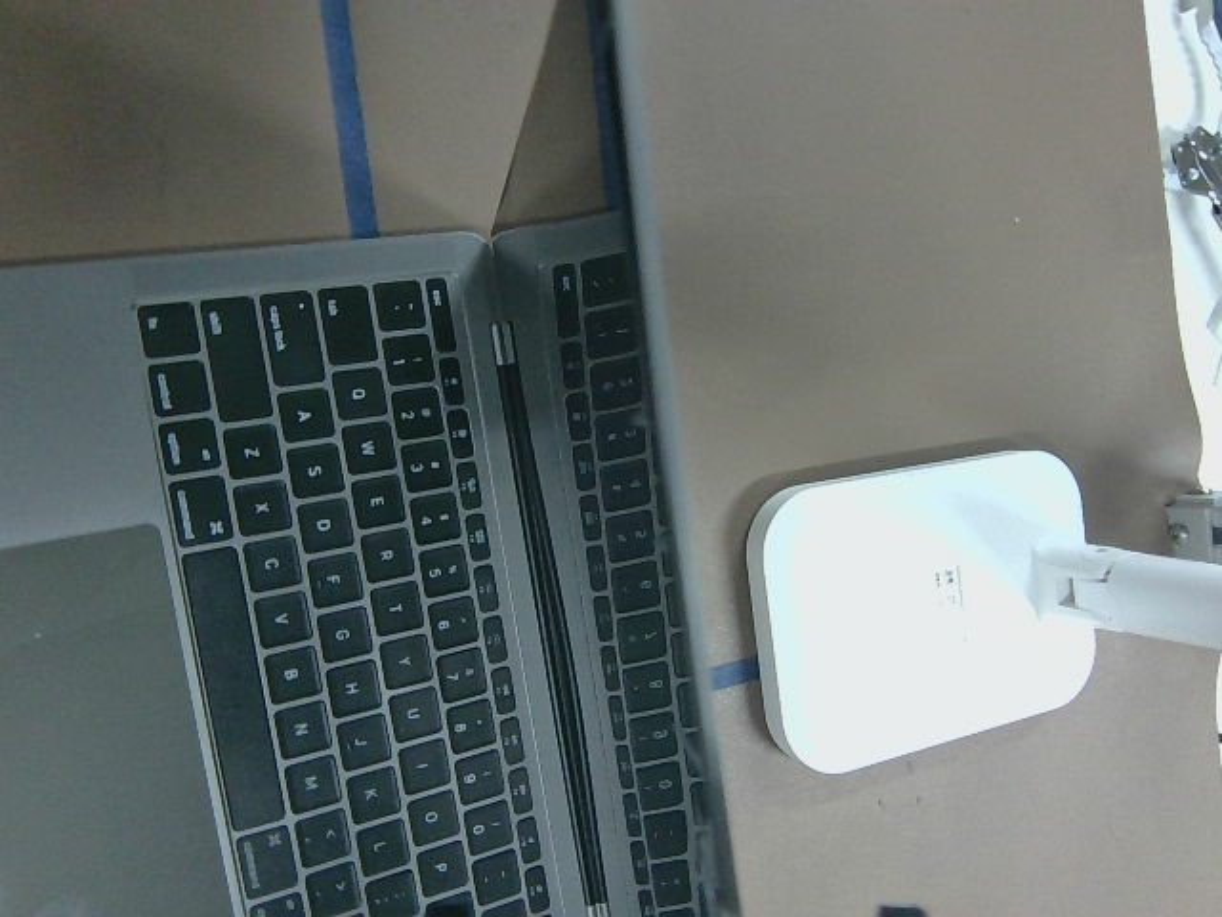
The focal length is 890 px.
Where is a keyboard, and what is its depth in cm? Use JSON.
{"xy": [316, 411], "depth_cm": 30.7}
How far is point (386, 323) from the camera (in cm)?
31.5
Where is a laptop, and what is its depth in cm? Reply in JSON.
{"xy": [346, 650], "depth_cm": 31.0}
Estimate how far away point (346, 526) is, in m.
0.310
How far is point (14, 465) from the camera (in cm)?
27.7
